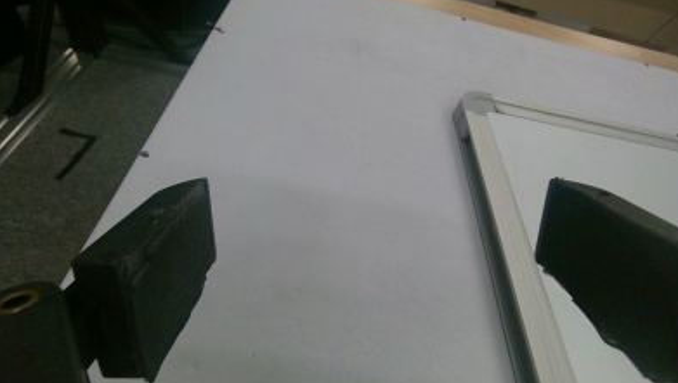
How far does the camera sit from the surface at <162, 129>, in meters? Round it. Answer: 0.20
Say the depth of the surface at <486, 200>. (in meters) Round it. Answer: 0.20
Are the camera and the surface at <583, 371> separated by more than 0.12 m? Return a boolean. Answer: true
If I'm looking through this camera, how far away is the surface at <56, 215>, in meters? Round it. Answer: 0.88
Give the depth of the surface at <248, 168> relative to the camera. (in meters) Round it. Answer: 0.19
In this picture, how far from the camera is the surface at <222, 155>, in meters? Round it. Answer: 0.19
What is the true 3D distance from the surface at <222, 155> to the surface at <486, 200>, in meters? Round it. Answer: 0.14
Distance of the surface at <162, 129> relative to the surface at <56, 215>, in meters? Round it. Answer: 0.90
